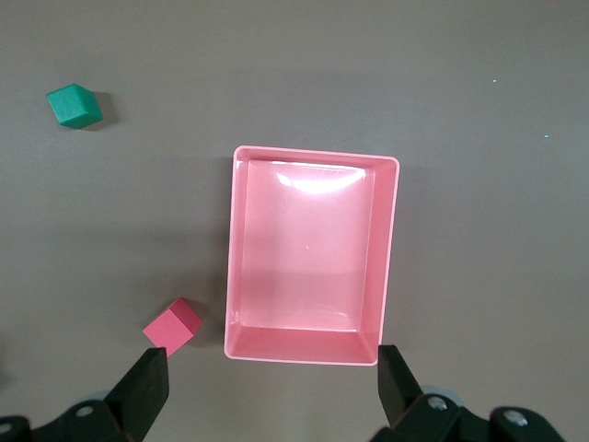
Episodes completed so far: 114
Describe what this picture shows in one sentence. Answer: A pink rectangular bin sits on a grey surface with a teal block and a pink block nearby, and black gripper fingers reach in from the bottom edge.
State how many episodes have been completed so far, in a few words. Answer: 114 episodes
Which object, the pink bin located at (386, 259) or point (457, 380), has more distance to the camera? Answer: point (457, 380)
Please determine how far apart point (138, 303) and the pink bin located at (386, 259) are. In cm, please. No need to be exact. Just the number. Answer: 44
Checking: how far is point (129, 284) from my camera right now, in cm? No need to be exact. Just the number. Answer: 62
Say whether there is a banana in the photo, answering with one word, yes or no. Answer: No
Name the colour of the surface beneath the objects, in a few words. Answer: Grey
